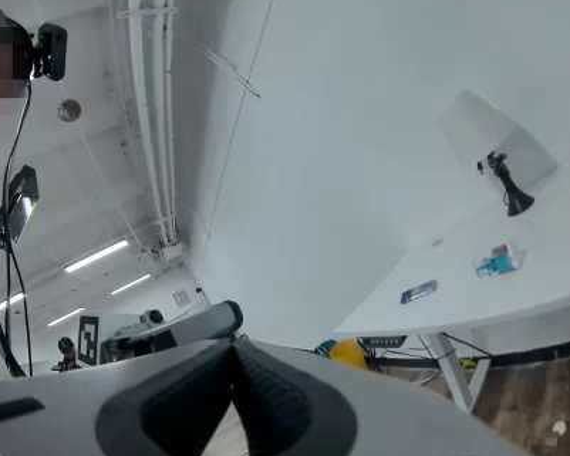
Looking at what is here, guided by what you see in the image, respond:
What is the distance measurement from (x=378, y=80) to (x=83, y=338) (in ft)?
3.90

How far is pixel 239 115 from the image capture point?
161.5 centimetres

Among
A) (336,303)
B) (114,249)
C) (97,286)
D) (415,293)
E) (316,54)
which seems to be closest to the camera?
(415,293)

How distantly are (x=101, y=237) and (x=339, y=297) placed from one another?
4.76m

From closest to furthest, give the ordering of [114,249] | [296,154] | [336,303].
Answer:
1. [296,154]
2. [336,303]
3. [114,249]

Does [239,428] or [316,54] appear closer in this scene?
[316,54]

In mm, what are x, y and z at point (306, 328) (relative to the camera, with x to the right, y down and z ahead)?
(269, 1110, 2287)

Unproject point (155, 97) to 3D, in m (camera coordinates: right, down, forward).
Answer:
(-1.068, -1.185, 1.491)

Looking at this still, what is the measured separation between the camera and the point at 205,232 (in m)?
3.52

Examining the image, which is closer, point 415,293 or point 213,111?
point 415,293

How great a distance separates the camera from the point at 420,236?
1005 mm

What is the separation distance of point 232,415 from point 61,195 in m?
4.06

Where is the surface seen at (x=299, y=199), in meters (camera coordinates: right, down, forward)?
(0.104, -0.203, 1.556)

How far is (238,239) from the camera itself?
2.65 meters

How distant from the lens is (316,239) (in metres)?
1.60

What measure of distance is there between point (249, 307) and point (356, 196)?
2913 mm

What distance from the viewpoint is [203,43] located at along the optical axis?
57.01 inches

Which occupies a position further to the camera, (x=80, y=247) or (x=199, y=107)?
(x=80, y=247)

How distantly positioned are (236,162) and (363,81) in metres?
1.35

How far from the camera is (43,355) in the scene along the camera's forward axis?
300.7 centimetres

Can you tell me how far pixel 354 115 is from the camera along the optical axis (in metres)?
0.99

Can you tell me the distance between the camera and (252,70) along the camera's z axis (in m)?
1.28

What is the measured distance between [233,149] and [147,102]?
91.7 cm
